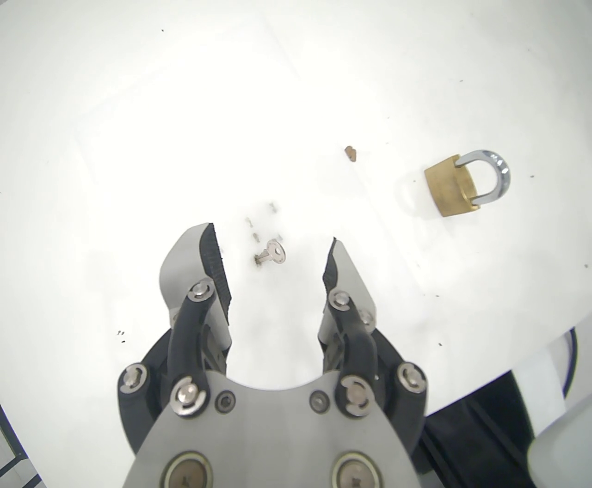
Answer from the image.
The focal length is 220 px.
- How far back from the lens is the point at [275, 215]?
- The point at [275, 215] lies at roughly 0.190 m from the camera.
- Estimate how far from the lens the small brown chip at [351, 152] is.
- The distance from the camera to the small brown chip at [351, 152] is 0.190 m.
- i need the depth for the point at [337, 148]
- Relative to the camera, the point at [337, 148] sits at a depth of 0.190 m.
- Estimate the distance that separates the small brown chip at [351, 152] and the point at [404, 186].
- As the crow flies, the small brown chip at [351, 152] to the point at [404, 186] is 0.056 m.
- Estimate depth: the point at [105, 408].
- From the viewpoint of this photo, the point at [105, 408] is 0.193 m away.
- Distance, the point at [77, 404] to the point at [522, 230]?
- Between the point at [77, 404] and the point at [522, 230], the distance is 0.455 m.
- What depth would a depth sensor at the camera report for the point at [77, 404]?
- The estimated depth of the point at [77, 404] from the camera is 0.193 m.
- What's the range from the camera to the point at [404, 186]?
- The point at [404, 186] has a depth from the camera of 0.191 m.
